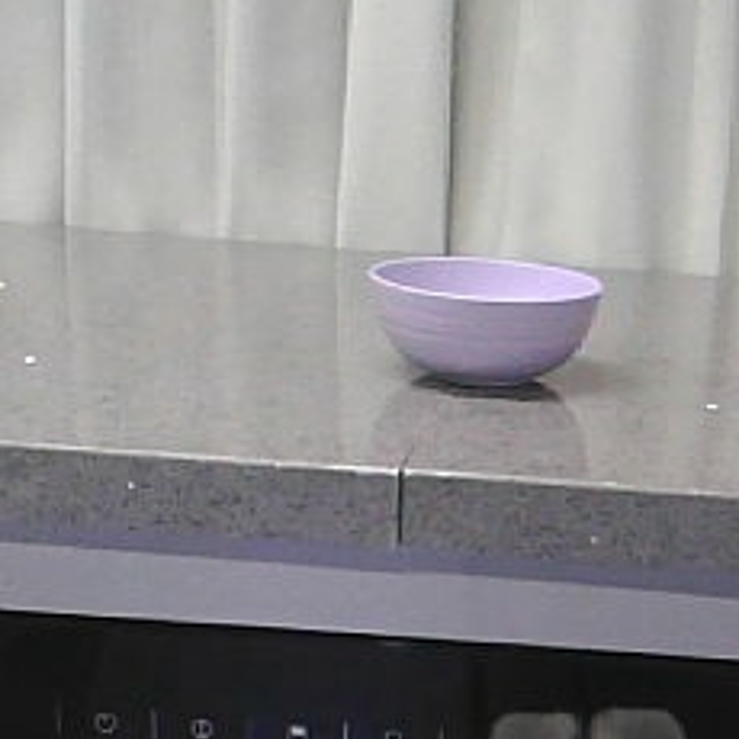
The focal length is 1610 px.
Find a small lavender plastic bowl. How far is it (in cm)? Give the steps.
Position in the image: (473, 319)
Endpoints: (383, 321), (589, 321)
Span in pixels = 589 - 383 = 206 px
Actual span ≈ 11.3 cm
Distance from the camera = focal length × actual span / span in pixels = 1610 × 11.3 / 206 = 88.3 cm
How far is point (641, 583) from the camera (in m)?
0.766
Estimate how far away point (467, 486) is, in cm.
74.5
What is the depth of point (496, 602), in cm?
77.3
